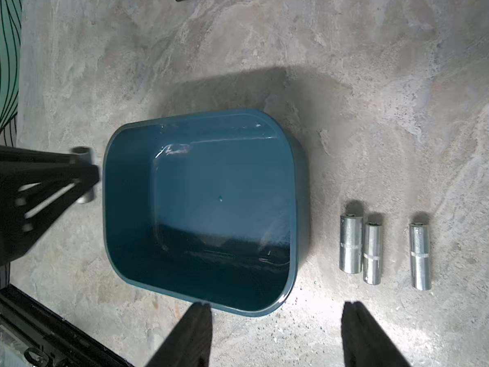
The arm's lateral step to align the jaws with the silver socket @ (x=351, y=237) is 6.7 cm to the right.
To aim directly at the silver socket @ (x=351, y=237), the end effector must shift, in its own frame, down.
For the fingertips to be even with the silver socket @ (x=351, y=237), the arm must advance 12.3 cm.
